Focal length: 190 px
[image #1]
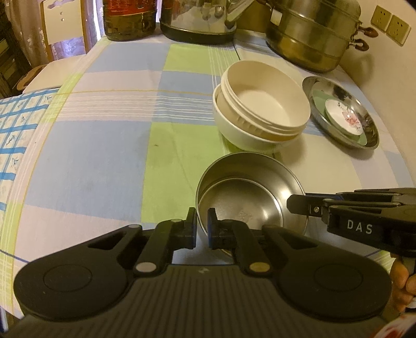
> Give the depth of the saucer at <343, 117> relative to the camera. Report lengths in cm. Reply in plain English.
About 34.3 centimeters from the camera.
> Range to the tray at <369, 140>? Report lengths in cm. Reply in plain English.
The depth is 29.7 centimeters.
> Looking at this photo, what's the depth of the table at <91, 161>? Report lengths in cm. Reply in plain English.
The table at <91, 161> sits about 22.5 centimeters away.
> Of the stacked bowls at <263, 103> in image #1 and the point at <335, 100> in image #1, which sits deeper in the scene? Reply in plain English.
The point at <335, 100> in image #1, by depth.
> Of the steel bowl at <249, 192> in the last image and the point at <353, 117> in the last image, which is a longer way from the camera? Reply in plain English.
It's the point at <353, 117> in the last image.
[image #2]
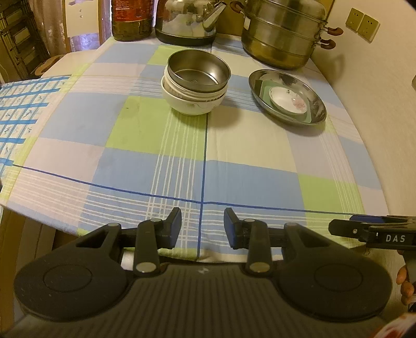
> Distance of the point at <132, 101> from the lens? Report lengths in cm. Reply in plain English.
About 38.2 centimeters from the camera.
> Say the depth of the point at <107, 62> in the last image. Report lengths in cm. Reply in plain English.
It's roughly 46.2 centimeters from the lens.
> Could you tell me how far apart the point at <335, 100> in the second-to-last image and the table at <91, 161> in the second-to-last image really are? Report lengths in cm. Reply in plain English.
My estimate is 47.7 centimeters.
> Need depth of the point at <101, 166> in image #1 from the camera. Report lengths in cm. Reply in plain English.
Approximately 22.4 centimeters.
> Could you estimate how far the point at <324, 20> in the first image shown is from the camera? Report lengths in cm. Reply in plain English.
Around 31.0 centimeters.
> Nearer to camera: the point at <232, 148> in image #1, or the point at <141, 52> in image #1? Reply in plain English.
It looks like the point at <232, 148> in image #1 is nearer.
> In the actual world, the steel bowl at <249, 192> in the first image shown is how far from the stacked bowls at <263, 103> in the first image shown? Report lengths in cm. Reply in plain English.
It comes to 14.0 centimeters.
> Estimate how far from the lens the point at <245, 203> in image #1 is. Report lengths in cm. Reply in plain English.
Approximately 20.8 centimeters.
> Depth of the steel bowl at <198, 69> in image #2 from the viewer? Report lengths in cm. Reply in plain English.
Looks like 36.6 centimeters.
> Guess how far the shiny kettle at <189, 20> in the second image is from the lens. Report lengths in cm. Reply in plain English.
The camera is 49.4 centimeters from the shiny kettle at <189, 20> in the second image.
